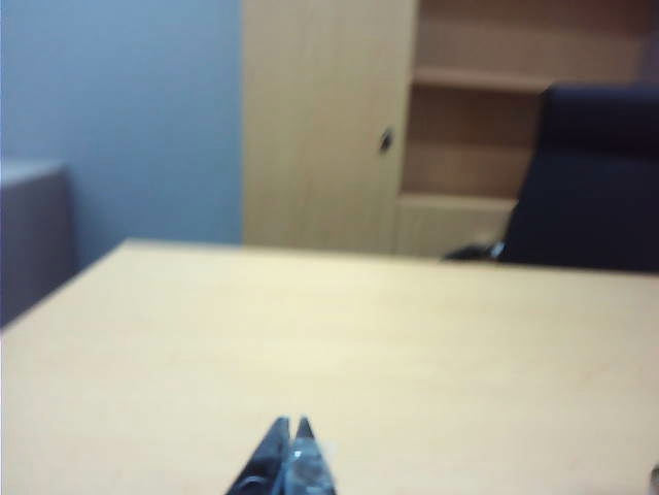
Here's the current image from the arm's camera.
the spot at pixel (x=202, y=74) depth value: 2028 mm.
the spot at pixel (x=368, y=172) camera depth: 1598 mm.
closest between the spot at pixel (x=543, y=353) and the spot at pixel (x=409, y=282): The spot at pixel (x=543, y=353).
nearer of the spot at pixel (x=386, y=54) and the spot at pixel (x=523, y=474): The spot at pixel (x=523, y=474).
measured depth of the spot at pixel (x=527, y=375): 568 mm.
